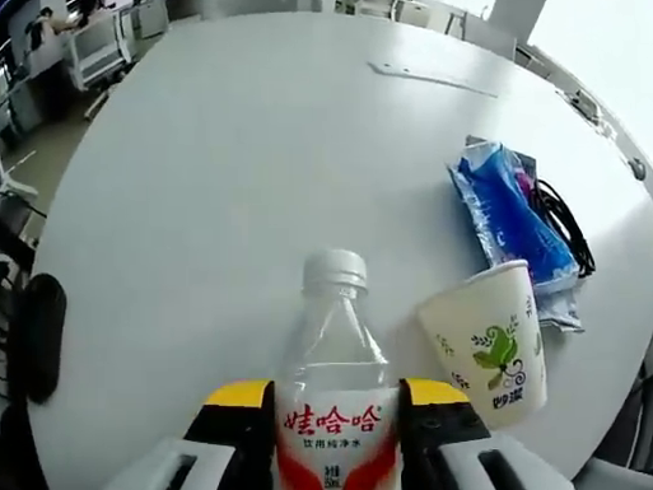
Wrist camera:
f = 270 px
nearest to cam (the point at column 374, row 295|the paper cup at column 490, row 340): The paper cup at column 490, row 340.
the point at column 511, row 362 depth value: 9.3 centimetres.
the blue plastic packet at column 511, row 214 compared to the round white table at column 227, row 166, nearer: The blue plastic packet.
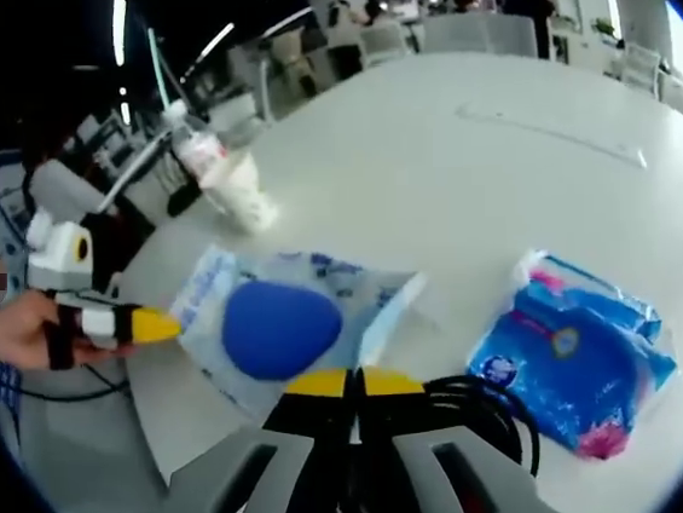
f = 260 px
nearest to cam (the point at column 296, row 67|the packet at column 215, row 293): The packet at column 215, row 293.
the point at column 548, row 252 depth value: 14.3 centimetres.
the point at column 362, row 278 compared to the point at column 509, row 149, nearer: The point at column 362, row 278.
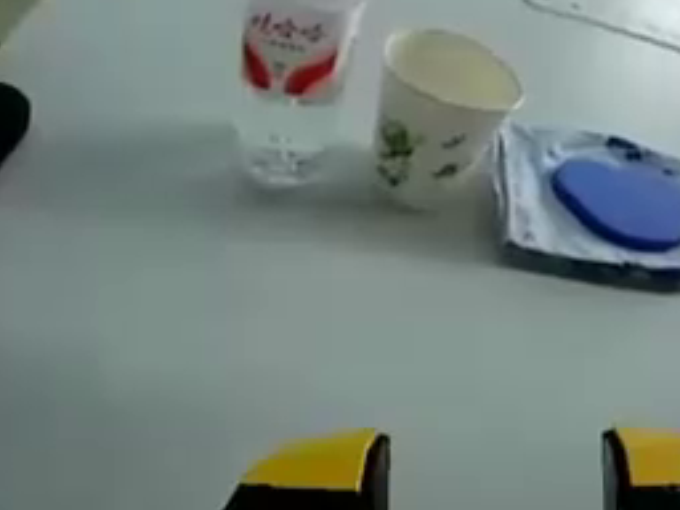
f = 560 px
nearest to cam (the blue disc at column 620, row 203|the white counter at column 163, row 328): The white counter.
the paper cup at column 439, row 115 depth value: 24.8 centimetres.
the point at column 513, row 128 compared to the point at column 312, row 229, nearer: The point at column 312, row 229.
